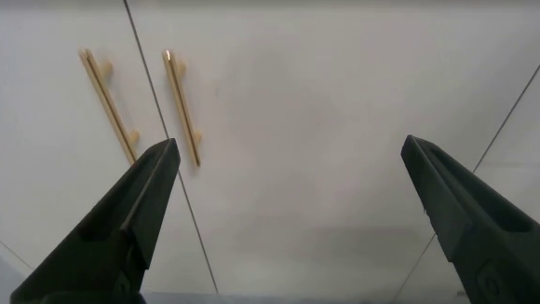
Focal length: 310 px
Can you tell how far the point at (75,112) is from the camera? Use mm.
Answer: 343
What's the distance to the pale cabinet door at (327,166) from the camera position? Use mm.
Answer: 395
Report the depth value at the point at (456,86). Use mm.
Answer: 306
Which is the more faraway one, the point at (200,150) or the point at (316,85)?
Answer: point at (200,150)
